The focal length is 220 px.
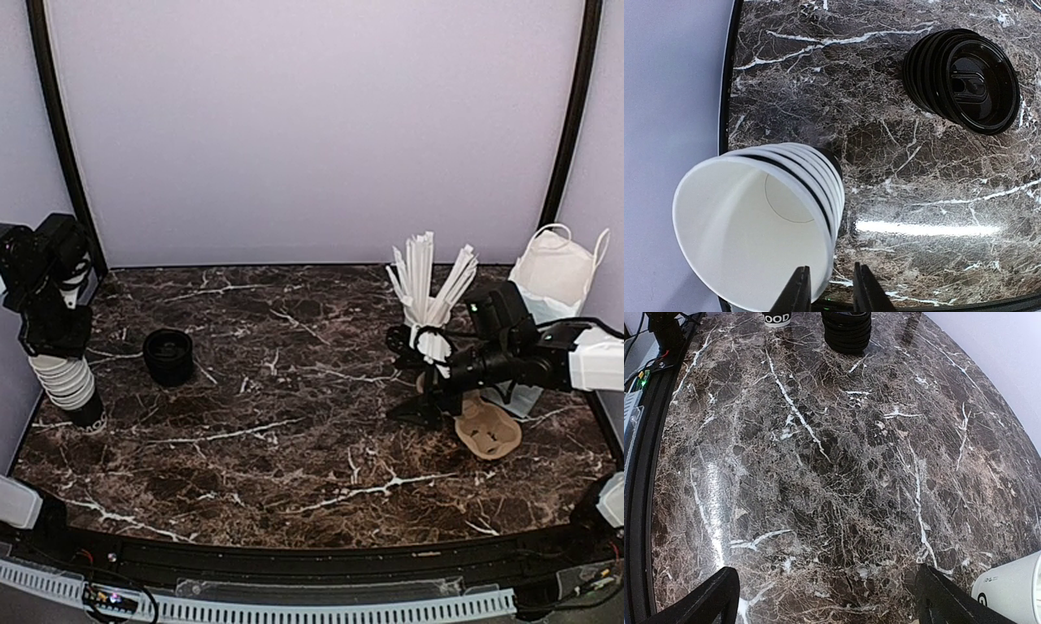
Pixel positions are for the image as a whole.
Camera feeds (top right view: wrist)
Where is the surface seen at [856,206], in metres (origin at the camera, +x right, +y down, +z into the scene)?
(0.038, 0.064, 0.285)

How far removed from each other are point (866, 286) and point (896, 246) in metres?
0.24

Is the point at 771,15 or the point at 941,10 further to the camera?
the point at 771,15

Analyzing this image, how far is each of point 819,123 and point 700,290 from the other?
1.159ft

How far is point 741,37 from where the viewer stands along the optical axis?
0.936 feet

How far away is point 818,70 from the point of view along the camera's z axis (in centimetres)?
27.2

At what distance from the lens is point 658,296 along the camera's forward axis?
0.21 metres

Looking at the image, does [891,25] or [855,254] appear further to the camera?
[855,254]

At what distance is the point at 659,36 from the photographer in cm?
19.6

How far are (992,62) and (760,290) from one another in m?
0.26

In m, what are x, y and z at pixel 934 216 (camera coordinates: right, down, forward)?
(0.143, 0.079, 0.267)

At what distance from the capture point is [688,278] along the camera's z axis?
276 mm

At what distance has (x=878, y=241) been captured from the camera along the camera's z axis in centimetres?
28.5

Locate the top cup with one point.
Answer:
[754,234]

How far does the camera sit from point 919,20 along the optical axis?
9.41 inches

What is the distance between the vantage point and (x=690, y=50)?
0.26 m

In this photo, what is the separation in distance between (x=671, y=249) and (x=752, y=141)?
0.20 m
